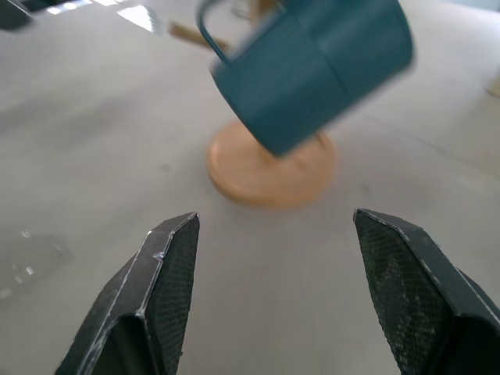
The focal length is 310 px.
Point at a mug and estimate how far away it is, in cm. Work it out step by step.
Position in the image: (312, 71)
Endpoints: (213, 78), (391, 78)
Size in the image = 391 - 213 = 178 px
Actual size ≈ 10.9 cm
Distance from the camera = focal length * actual size / size in the image = 310 * 10.9 / 178 = 19.0 cm
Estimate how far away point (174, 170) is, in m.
0.309
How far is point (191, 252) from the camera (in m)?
0.089
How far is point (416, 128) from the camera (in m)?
0.319
